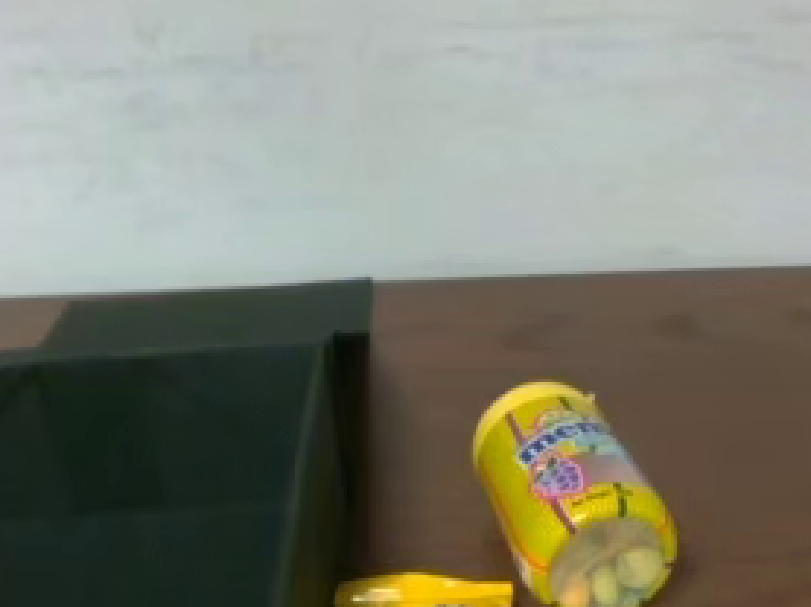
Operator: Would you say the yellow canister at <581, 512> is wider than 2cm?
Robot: Yes
